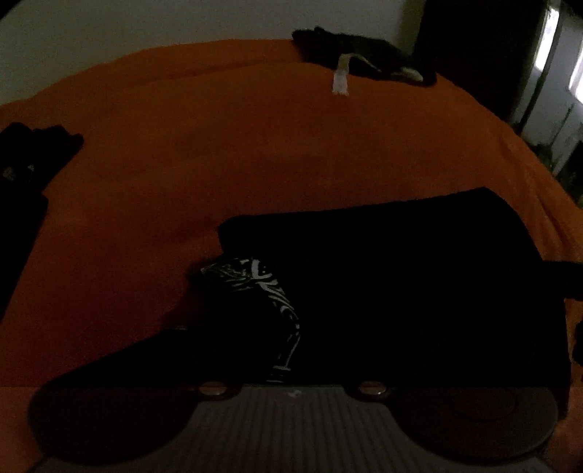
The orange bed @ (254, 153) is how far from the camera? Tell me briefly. The depth is 265 millimetres.
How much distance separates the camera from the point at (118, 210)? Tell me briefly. The depth is 181 millimetres.
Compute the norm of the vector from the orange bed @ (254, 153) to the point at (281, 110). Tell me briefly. It's about 114 millimetres.
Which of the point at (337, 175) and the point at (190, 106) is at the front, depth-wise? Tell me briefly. I'd say the point at (337, 175).
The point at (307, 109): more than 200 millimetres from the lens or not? Yes.
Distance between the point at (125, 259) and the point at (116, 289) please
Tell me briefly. My estimate is 23 millimetres.
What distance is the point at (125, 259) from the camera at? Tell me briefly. It's 160 millimetres away.
